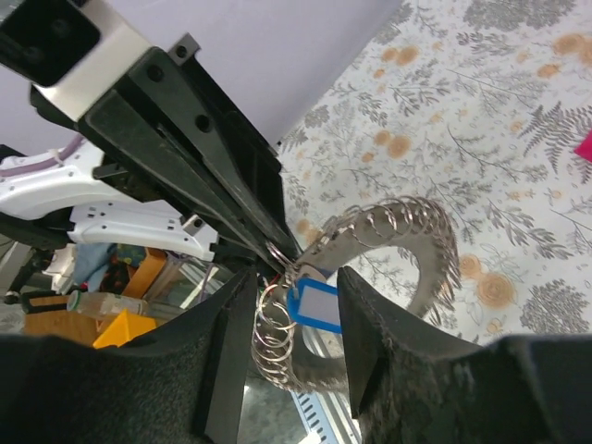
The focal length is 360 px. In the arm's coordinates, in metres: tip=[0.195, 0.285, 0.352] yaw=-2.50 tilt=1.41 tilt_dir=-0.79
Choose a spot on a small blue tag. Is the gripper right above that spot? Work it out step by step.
Small blue tag: pixel (315, 307)
Where the gripper would land: (509, 358)
Error right in the picture ≈ -0.016 m
Error up in the picture ≈ -0.005 m, ignoring height (the point only appears above the landing spot because of the viewpoint)
Picture right, in the arm's axes = (cos(yaw), sin(yaw)) = (cos(-2.50), sin(-2.50)) = (-0.801, -0.598)
Picture up, in the arm's axes = (-sin(yaw), cos(yaw)) = (0.598, -0.801)
Move = error right * picture right + error up * picture up = -0.016 * (-0.801, -0.598) + (-0.005) * (0.598, -0.801) = (0.010, 0.014) m
New position = tip + move = (0.195, 0.285) + (0.010, 0.014) = (0.205, 0.299) m
Length of the move = sqrt(0.010^2 + 0.014^2) = 0.017 m
Lined up (within 0.02 m)? 0.017 < 0.02, so yes
